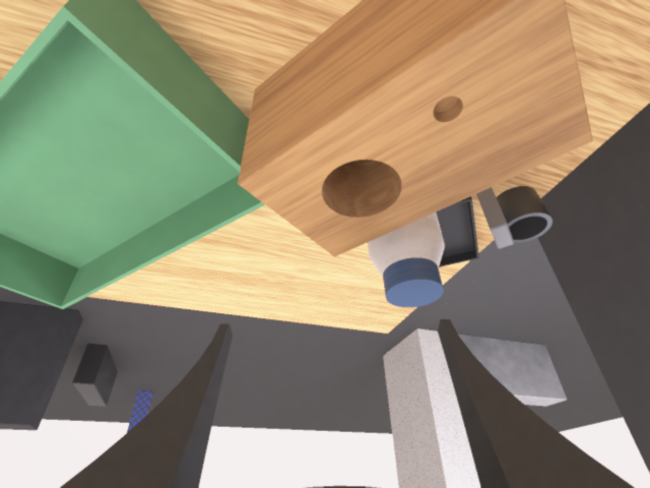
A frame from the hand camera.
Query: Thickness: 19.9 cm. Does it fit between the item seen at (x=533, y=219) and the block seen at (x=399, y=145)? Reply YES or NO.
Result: NO
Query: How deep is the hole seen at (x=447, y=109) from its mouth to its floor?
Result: 0.6 cm
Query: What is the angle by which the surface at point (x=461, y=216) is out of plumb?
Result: 90°
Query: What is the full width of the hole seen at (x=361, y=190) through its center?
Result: 3.4 cm
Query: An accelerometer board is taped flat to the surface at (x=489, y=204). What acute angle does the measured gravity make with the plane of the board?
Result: 0°
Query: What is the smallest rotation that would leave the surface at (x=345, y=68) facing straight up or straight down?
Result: 90°
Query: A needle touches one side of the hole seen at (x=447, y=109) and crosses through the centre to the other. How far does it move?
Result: 1.0 cm
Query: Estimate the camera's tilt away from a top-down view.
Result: 53°
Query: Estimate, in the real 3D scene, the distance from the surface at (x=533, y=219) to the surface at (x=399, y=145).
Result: 17.7 cm
